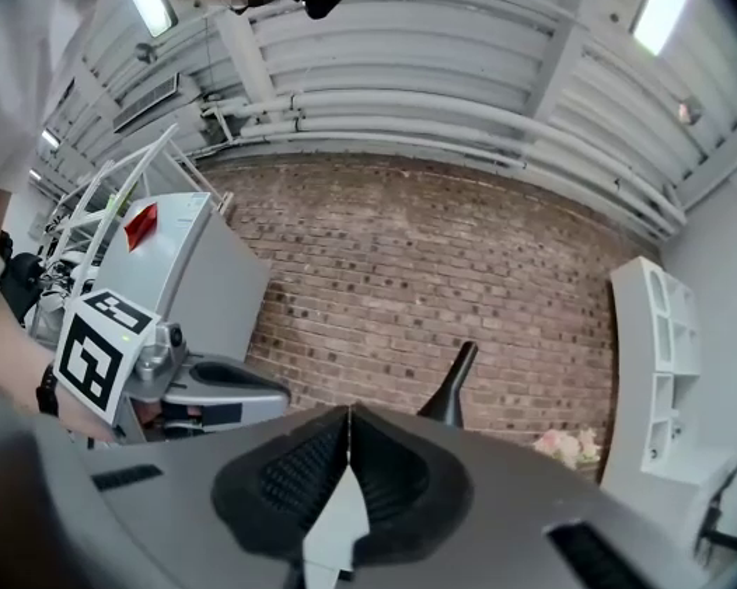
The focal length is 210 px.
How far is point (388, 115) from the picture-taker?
3.730ft

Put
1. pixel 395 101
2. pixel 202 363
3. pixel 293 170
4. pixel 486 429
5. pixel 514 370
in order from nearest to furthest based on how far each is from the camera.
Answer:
1. pixel 202 363
2. pixel 486 429
3. pixel 514 370
4. pixel 395 101
5. pixel 293 170

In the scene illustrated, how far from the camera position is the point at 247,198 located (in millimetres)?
1296

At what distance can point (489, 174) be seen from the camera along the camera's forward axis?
1290 millimetres

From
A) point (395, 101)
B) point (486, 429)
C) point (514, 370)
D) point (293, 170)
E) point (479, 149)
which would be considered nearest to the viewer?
point (486, 429)

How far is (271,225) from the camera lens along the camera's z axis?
1.200 m

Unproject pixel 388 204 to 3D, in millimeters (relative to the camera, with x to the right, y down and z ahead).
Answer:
(126, -541, 1211)

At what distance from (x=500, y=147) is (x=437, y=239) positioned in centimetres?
83.8

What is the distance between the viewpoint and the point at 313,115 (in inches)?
45.32

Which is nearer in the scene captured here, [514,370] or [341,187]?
[514,370]

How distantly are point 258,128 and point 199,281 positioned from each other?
1.346 meters

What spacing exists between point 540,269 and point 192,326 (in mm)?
1659

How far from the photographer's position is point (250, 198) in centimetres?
129.2

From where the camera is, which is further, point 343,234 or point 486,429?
point 343,234

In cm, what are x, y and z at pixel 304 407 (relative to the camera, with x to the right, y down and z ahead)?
(-28.7, 52.1, 87.7)

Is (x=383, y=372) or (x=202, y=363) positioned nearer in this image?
(x=202, y=363)

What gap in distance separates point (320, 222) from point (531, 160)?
1522mm

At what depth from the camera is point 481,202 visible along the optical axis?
120.4 centimetres

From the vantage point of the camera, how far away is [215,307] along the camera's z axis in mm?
655

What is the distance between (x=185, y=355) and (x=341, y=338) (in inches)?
32.50

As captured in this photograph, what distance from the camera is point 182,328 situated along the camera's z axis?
51.3 centimetres

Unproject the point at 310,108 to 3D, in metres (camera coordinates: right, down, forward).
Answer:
(-0.361, -1.230, 1.097)

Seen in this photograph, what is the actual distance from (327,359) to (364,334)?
0.697 feet
